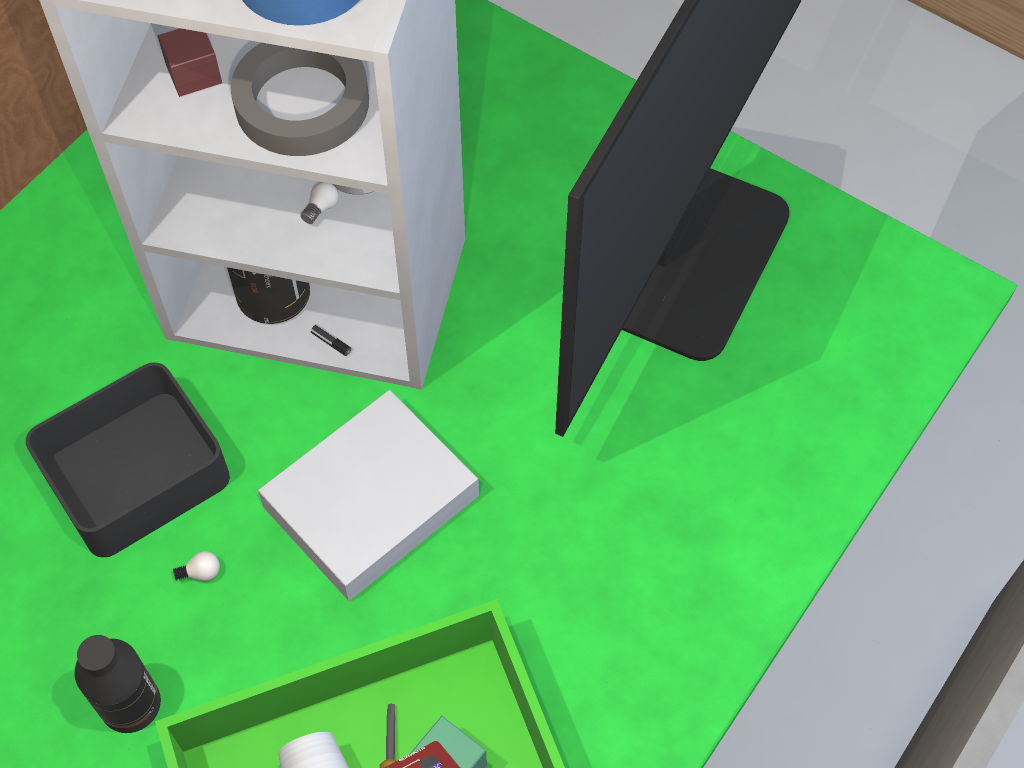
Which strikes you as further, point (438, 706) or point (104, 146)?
point (438, 706)

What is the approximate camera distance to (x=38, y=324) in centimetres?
155.4

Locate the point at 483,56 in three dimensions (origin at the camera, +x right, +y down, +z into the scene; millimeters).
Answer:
(-32, -363, 1726)

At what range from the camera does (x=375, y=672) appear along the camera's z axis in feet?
4.43

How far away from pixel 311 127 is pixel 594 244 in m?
0.25

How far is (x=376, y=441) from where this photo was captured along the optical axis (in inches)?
56.99

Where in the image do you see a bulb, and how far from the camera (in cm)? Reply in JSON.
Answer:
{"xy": [199, 567], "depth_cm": 139.9}

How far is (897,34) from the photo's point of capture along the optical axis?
2.60m

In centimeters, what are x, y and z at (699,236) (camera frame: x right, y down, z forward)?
(19.2, -15.1, 159.6)

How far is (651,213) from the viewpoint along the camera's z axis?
134.3cm

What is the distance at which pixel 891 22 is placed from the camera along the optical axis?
261.2 cm

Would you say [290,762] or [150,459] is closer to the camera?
[290,762]

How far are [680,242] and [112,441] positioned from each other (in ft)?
1.96

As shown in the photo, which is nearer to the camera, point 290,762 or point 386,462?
point 290,762

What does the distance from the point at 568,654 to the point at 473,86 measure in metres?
0.66

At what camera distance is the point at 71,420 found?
1.46 metres

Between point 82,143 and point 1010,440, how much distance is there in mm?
1341

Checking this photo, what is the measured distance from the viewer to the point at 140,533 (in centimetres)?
143.2
